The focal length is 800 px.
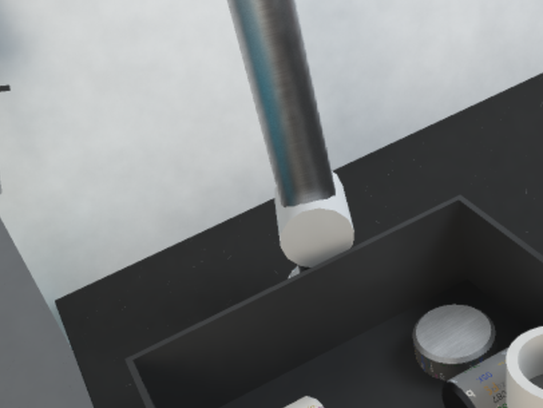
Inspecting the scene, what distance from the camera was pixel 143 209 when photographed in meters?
1.088

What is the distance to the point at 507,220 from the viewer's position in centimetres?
101.2

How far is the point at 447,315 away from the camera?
85.2 cm

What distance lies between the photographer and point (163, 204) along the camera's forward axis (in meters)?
1.098

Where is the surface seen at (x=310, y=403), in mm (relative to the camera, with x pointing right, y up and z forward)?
(36, -184, 732)

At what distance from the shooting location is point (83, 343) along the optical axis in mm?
1009

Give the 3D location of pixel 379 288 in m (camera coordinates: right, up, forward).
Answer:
(0.120, -0.094, 0.885)

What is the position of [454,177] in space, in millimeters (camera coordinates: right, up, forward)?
(254, 37, 1111)

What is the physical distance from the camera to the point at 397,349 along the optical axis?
34.45 inches

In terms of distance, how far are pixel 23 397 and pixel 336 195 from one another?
1587 mm

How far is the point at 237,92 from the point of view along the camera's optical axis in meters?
1.068

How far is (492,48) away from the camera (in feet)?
3.992

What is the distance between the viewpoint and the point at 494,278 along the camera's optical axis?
2.873 ft
